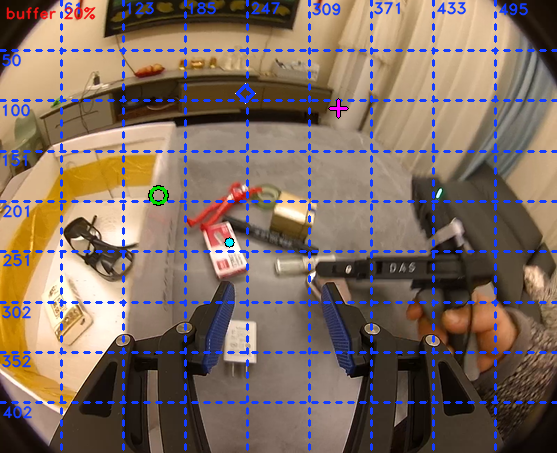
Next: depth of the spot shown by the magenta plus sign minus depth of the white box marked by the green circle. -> 54.0 in
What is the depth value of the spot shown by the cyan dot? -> 10.1 in
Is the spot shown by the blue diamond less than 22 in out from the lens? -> no
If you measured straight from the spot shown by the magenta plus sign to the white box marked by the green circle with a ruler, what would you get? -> 71.1 in
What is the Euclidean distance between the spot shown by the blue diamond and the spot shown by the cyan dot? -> 53.9 in
